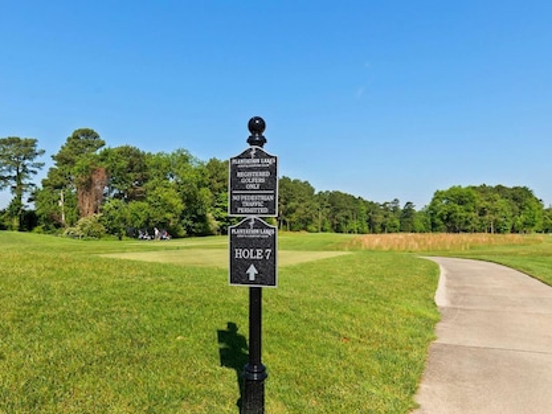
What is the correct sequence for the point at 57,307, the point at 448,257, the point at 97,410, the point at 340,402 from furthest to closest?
the point at 448,257, the point at 57,307, the point at 340,402, the point at 97,410

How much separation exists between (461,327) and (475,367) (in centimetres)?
221

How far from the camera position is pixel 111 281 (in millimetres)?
6712

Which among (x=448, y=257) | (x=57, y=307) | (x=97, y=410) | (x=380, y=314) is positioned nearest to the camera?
(x=97, y=410)

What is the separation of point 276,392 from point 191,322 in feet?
6.46

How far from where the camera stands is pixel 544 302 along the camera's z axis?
9560 millimetres

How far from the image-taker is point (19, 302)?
5047 millimetres

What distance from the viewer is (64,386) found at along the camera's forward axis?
11.3 ft

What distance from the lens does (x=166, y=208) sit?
54401 mm

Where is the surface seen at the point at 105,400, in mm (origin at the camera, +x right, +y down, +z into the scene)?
(-1442, 1634, 3374)

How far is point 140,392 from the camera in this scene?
3.60 m

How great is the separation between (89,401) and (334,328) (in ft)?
12.8

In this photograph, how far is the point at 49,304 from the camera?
5.19m

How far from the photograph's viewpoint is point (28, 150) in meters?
67.7

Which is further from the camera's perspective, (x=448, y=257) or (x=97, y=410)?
(x=448, y=257)

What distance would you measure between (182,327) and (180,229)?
5447cm

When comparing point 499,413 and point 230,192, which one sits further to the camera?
point 499,413

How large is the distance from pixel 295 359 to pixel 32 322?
309cm

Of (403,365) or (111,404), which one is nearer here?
(111,404)

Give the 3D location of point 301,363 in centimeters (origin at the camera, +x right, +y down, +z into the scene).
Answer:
(29, 185, 485)

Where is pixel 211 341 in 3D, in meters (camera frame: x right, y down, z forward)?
(-0.81, 1.68, 5.06)

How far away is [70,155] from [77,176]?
1550 cm

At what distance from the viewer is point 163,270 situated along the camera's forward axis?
8739mm
